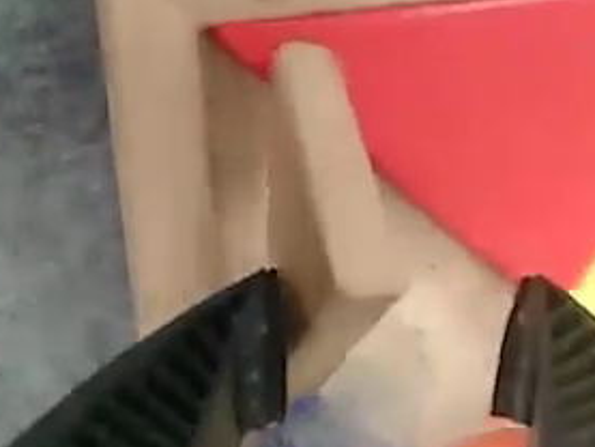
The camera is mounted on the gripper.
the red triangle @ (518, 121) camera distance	138 mm
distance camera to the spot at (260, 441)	140 mm
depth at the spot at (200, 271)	131 mm
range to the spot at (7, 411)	135 mm
